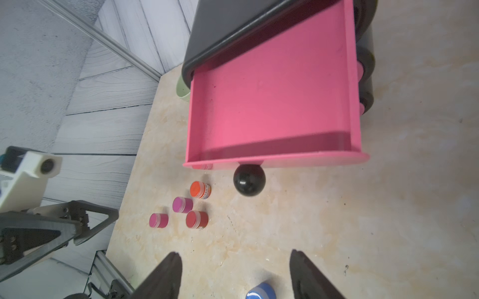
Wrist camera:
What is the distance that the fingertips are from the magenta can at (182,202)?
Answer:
The magenta can at (182,202) is 297 millimetres away.
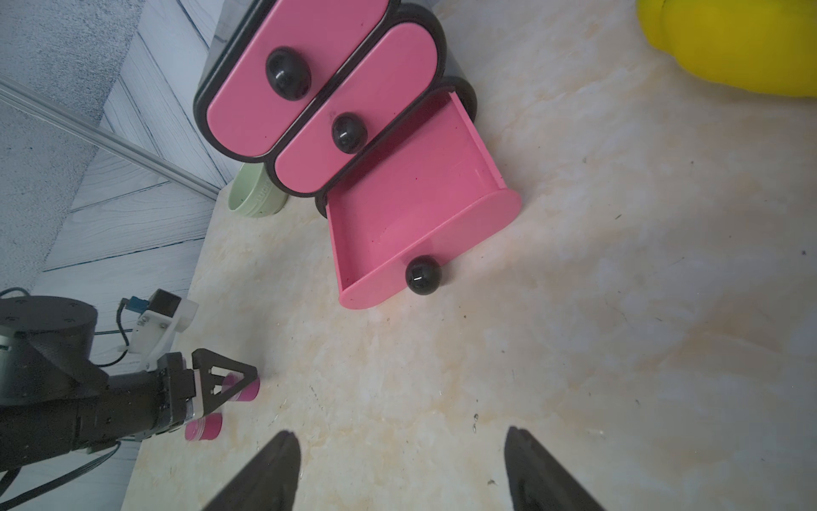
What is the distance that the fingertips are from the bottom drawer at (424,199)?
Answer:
The bottom drawer at (424,199) is 210 millimetres away.
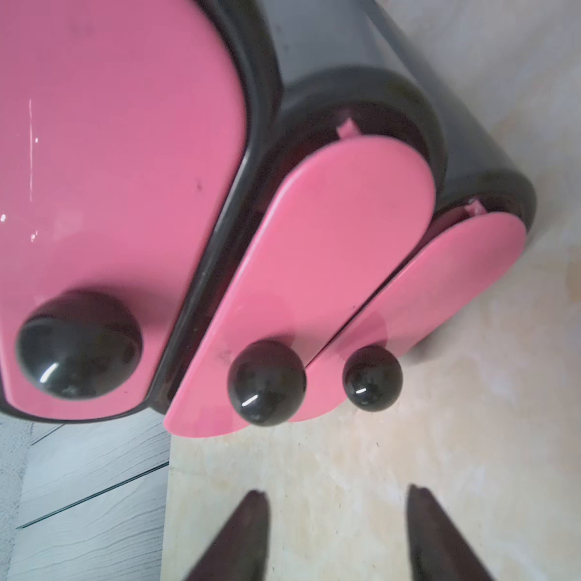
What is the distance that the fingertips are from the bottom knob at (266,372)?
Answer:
The bottom knob at (266,372) is 43 millimetres away.
